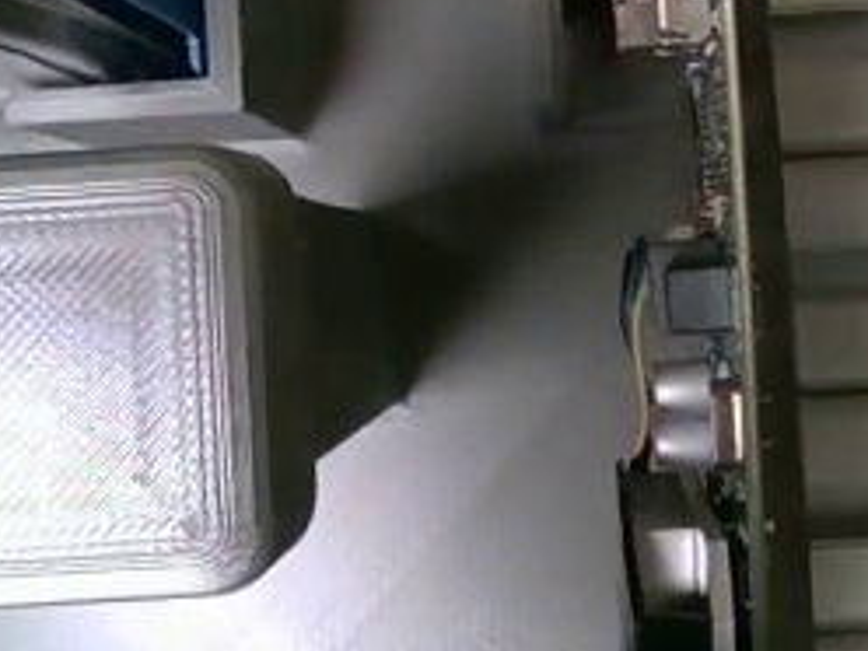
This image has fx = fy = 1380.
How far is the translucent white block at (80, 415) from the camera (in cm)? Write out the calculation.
Real size: about 2.8 cm
Endpoints: (66, 155), (90, 599)
Size in the image = sqrt((90 - 66)^2 + (599 - 155)^2) = 445 px
Depth = focal length * real size / size in the image = 1380 * 2.8 / 445 = 8.7 cm
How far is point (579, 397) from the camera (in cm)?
22.4
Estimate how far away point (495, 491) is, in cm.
22.3
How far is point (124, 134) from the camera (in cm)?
19.8
